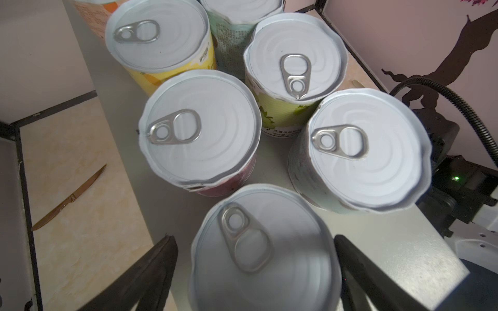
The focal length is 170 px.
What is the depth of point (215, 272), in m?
0.080
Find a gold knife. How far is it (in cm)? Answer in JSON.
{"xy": [87, 184], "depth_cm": 48.7}
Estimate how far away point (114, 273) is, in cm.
43.0
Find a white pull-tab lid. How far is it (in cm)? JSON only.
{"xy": [369, 147], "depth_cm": 10.2}
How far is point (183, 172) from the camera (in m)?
0.100
